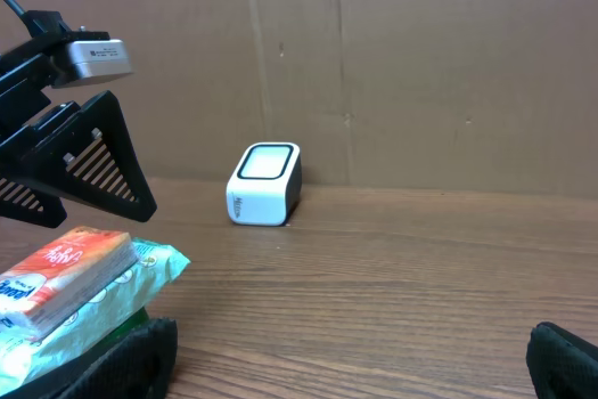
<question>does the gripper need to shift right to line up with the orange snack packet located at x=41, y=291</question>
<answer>no</answer>
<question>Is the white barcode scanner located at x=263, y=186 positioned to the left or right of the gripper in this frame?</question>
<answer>left</answer>
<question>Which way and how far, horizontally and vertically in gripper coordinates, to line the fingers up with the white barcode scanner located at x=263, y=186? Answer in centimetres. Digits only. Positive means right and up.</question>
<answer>[-12.6, -11.9]</answer>
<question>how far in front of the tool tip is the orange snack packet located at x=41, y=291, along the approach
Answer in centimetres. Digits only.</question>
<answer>9.7</answer>
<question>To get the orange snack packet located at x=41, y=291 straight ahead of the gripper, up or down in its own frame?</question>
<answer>down</answer>
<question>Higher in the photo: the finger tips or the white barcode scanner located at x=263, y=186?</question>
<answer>the white barcode scanner located at x=263, y=186</answer>
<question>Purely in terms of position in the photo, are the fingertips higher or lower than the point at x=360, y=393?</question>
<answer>higher</answer>
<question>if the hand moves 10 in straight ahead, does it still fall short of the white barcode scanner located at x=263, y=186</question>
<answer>yes</answer>
